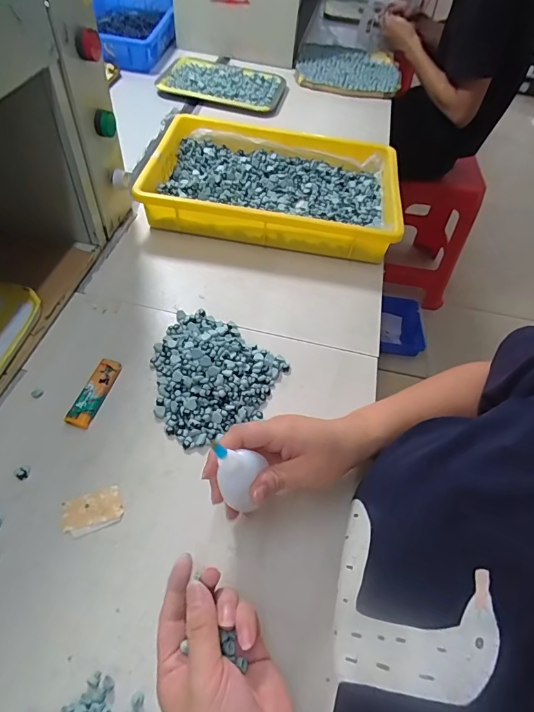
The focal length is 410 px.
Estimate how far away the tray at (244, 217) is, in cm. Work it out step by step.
Edge pixels: (133, 183), (404, 226)
Real size ~ 42.1 cm
Size in pixels = sqrt((404 - 133)**2 + (226 - 183)**2) = 274 px
Distance from the camera = focal length * real size / size in pixels = 410 * 42.1 / 274 = 63.0 cm
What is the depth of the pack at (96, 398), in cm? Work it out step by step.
Edge pixels: (113, 361), (73, 426)
Real size ~ 8.0 cm
Size in pixels = sqrt((113 - 73)**2 + (426 - 361)**2) = 76 px
Distance from the camera = focal length * real size / size in pixels = 410 * 8.0 / 76 = 43.2 cm
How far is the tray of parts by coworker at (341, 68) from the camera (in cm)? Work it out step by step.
Edge pixels: (295, 65), (401, 78)
Real size ~ 26.5 cm
Size in pixels = sqrt((401 - 295)**2 + (78 - 65)**2) = 107 px
Distance from the camera = focal length * real size / size in pixels = 410 * 26.5 / 107 = 101.5 cm
